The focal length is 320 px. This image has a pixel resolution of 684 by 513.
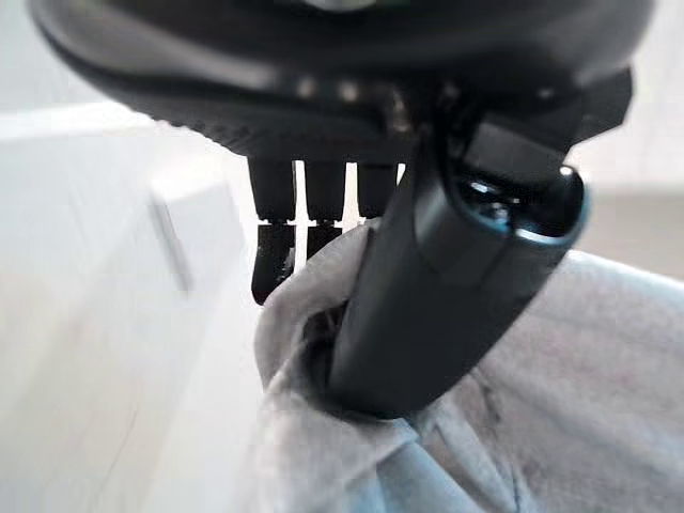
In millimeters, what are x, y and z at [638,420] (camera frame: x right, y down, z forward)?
(79, 42, 91)

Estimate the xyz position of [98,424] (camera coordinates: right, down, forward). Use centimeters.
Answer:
(-15.3, 9.2, 19.3)

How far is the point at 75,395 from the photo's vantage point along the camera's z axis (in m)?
0.18

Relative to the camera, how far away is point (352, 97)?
51 millimetres

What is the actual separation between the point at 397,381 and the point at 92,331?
21.3cm

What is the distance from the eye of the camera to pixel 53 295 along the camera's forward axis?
0.601ft

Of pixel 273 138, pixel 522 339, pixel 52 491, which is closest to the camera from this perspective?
pixel 273 138

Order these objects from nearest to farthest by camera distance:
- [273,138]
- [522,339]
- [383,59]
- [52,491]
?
[383,59] → [273,138] → [522,339] → [52,491]

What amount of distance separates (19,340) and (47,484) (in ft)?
0.24

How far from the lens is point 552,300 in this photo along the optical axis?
93 mm

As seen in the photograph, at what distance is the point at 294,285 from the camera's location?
0.293ft

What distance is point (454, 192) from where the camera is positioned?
0.158 feet

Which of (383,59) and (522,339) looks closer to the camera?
(383,59)

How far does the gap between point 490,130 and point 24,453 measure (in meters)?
0.24

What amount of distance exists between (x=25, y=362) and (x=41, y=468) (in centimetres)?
5.3

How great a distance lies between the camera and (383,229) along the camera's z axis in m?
0.06

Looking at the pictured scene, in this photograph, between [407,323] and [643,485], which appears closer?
[407,323]

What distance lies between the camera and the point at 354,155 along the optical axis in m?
0.08

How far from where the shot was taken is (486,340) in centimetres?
6.3

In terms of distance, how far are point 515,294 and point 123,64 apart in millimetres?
71

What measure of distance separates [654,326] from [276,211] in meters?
0.12

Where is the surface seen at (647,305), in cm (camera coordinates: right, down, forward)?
(7.9, 1.0, 8.8)

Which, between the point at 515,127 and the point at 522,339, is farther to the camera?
the point at 522,339
